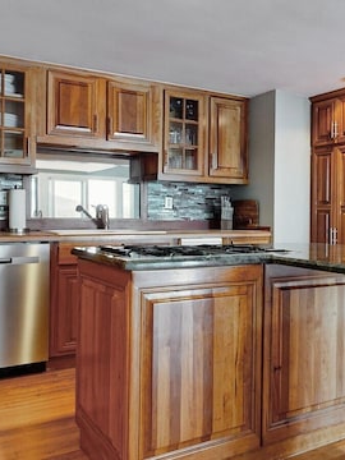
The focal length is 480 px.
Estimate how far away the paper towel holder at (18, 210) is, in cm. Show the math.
Edges: (17, 187), (16, 233)
Real size ≈ 33.3 cm
Size in pixels = √((17 − 16)² + (233 − 187)²) = 46 px
Distance from the camera = focal length × real size ÷ size in pixels = 480 × 33.3 ÷ 46 = 347.5 cm
